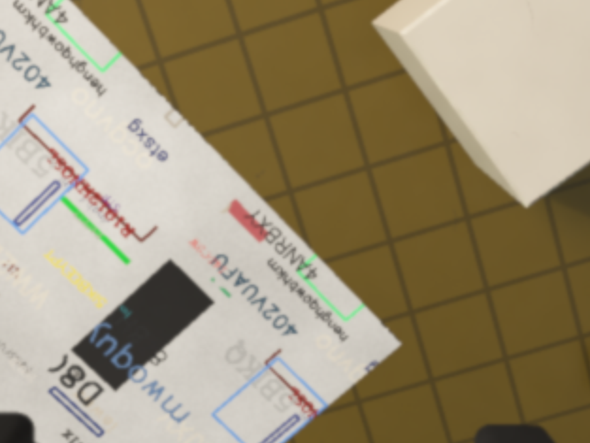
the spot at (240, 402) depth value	9.1 inches.
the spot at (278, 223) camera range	8.6 inches.
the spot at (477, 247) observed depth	8.7 inches.
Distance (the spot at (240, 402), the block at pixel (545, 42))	4.8 inches.
